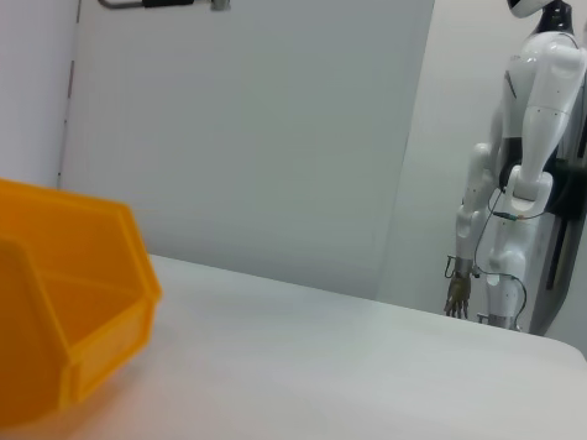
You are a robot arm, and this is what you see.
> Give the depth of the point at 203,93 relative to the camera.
about 86.2 cm
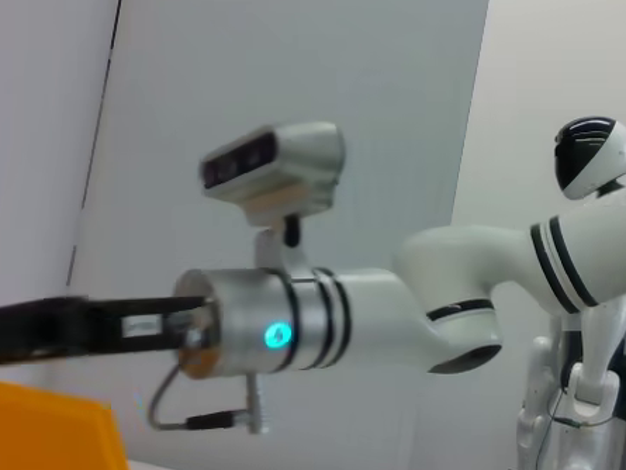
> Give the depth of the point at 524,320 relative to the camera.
about 254.8 cm
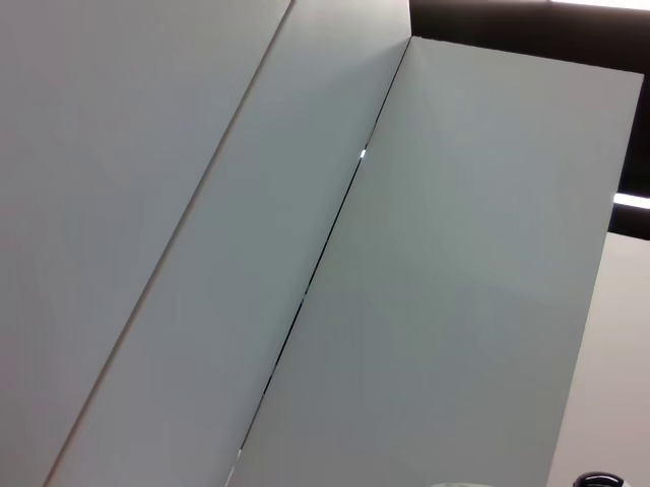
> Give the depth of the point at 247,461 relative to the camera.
about 88.1 cm
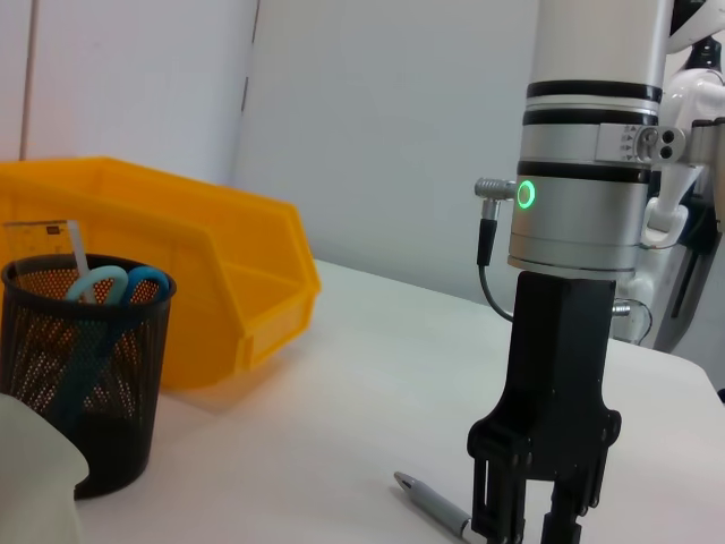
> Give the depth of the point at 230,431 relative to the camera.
about 43.8 cm
